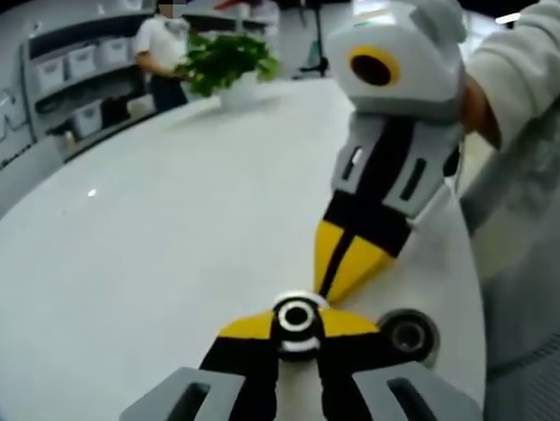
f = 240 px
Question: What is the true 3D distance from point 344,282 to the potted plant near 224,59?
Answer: Approximately 73.6cm

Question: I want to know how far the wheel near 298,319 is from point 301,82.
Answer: Approximately 158.0cm

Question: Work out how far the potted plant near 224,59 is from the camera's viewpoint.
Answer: Approximately 61.6cm

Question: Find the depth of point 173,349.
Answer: Approximately 12.7cm

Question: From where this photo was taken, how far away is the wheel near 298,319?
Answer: Approximately 12.3cm

